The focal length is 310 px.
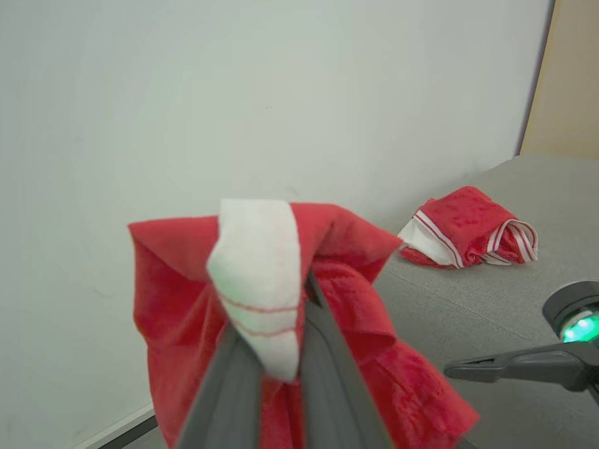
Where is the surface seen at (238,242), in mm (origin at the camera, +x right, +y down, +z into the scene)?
(-16, 5, 76)

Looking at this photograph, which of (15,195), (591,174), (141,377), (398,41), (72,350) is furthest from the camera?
(591,174)

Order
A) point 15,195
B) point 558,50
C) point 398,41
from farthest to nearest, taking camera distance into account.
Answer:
1. point 558,50
2. point 398,41
3. point 15,195

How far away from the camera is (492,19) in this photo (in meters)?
1.032

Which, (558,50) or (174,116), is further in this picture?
(558,50)

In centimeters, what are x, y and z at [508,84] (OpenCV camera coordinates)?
(81.4, -54.8, 125.4)

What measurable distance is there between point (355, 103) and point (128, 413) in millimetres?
843

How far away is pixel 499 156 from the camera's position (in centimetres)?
143.7

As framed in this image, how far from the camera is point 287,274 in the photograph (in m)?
0.075

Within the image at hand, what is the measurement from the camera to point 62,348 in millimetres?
455

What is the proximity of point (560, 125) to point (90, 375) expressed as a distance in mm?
1800

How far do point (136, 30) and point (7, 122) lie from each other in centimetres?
21.1

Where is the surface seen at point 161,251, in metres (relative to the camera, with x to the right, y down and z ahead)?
(-0.043, 0.008, 0.092)

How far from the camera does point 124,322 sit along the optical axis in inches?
20.29

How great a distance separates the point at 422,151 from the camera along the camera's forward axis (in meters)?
0.997

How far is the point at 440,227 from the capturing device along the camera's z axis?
55.2cm

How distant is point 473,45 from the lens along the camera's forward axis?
1005 millimetres

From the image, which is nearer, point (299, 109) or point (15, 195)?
point (15, 195)

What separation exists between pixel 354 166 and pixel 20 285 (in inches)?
28.35

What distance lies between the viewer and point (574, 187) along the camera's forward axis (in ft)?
2.695

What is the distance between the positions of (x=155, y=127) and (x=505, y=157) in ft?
5.148

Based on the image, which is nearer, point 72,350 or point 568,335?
point 568,335

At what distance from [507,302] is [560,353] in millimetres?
359
